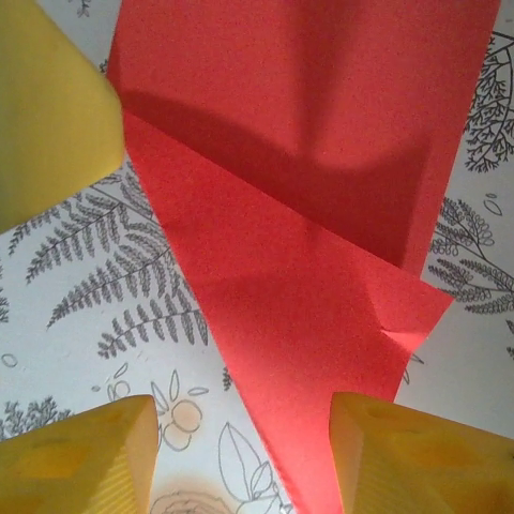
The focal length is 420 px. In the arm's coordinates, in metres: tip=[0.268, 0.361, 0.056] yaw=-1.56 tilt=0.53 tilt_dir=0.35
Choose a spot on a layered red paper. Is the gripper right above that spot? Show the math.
Layered red paper: pixel (293, 127)
Going straight down, the gripper lands at: (265, 377)
Offset right in the image ~ 0.011 m
Offset up in the image ~ 0.077 m
Image right, in the arm's axes = (cos(yaw), sin(yaw)) = (cos(-1.56), sin(-1.56)) = (0.011, -1.000)
Image up, in the arm's axes = (-sin(yaw), cos(yaw)) = (1.000, 0.011)
Move = offset right * image right + offset up * image up = 0.011 * (0.011, -1.000) + 0.077 * (1.000, 0.011) = (0.077, -0.010) m
Target = tip + move = (0.268, 0.361) + (0.077, -0.010) = (0.345, 0.351) m
Distance to move = sqrt(0.077**2 + (-0.010)**2) = 0.078 m
Lined up (within 0.02 m)? 0.078 >= 0.02, so no
